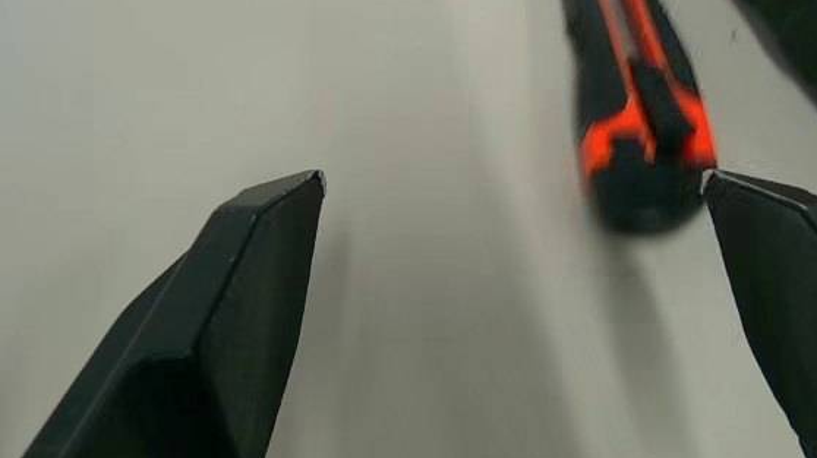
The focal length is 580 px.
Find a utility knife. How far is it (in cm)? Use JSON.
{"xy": [633, 88], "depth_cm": 15.3}
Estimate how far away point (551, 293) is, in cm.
13.1
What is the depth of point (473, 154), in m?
0.151
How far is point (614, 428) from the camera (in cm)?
11.6
